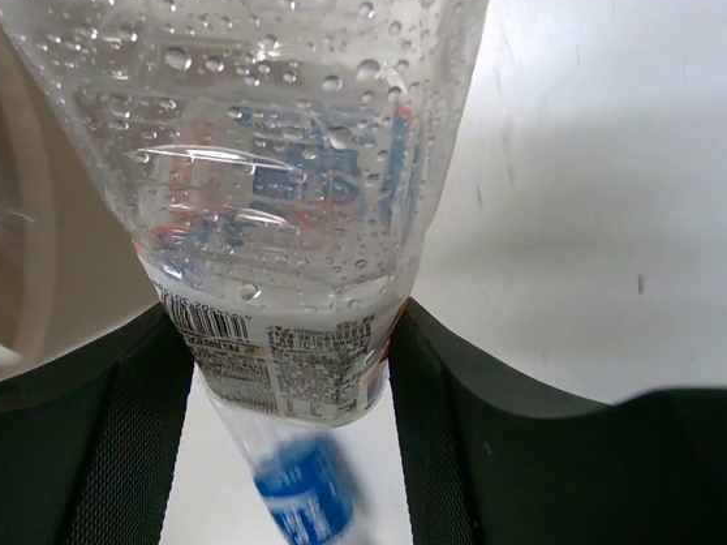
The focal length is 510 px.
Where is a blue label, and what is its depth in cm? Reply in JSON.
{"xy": [302, 485], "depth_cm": 38.7}
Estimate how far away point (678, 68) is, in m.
0.27
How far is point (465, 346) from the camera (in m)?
0.10
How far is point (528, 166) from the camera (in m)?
0.32
